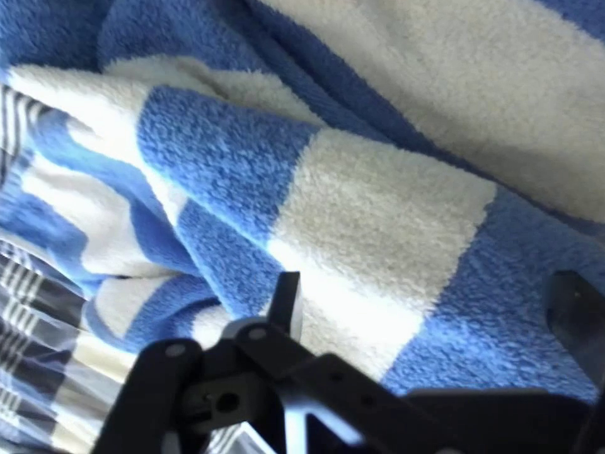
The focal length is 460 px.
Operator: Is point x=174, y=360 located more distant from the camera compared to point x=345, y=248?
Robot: No
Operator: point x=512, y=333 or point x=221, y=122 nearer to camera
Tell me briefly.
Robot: Point x=512, y=333, it seems.
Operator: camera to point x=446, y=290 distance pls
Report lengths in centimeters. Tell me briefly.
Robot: Depth: 17.6 centimetres.
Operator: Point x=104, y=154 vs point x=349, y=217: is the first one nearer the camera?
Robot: No
